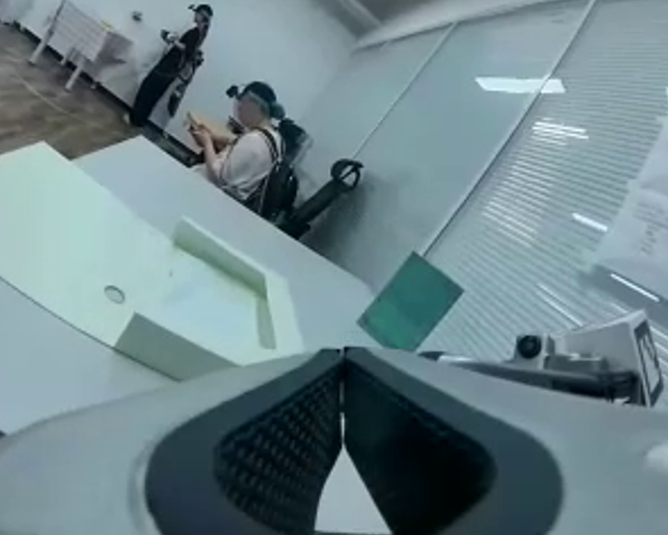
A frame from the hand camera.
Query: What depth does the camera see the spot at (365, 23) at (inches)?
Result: It's 137.2in away.
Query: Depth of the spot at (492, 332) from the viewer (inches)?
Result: Around 36.3in.
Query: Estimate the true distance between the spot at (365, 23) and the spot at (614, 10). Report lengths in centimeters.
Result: roughly 339.4cm
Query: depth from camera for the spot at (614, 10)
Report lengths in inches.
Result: Somewhere near 33.9in.
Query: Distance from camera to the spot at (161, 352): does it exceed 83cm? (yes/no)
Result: No.
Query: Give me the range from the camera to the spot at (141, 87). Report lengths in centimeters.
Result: The camera is 326.5cm from the spot at (141, 87).
